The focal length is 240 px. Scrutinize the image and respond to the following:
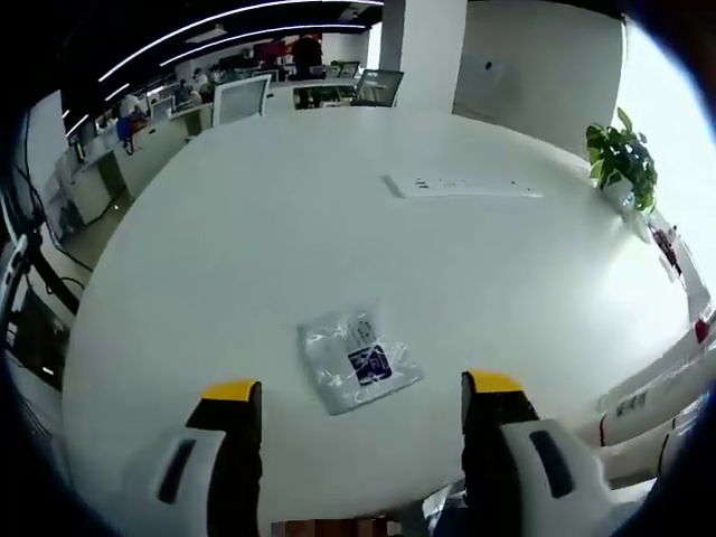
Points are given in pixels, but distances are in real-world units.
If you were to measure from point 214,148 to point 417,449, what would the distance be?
1.983ft

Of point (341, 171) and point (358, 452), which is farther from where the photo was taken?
point (341, 171)

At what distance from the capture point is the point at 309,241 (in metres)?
0.21

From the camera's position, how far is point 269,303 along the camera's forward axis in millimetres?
163

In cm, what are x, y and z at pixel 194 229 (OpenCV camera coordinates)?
(-19.2, -4.4, 21.7)

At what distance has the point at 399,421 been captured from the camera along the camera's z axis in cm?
11.4

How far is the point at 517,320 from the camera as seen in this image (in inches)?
6.28

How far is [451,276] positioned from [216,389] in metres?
0.18

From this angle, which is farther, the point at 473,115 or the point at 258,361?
the point at 473,115

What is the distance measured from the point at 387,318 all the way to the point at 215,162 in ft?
1.36

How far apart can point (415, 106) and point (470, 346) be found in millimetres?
2734

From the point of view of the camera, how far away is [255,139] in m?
0.42

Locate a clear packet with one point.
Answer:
(359, 359)

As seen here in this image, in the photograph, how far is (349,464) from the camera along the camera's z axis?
9.6cm

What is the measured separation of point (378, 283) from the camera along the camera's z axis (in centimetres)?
18.0

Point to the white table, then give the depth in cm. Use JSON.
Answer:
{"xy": [280, 223], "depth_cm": 22.4}

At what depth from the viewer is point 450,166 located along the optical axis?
1.128 feet

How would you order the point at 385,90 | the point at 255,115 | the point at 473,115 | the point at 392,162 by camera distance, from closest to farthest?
1. the point at 392,162
2. the point at 255,115
3. the point at 385,90
4. the point at 473,115

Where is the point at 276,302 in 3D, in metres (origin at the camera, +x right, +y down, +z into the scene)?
(-0.063, 0.025, 0.164)
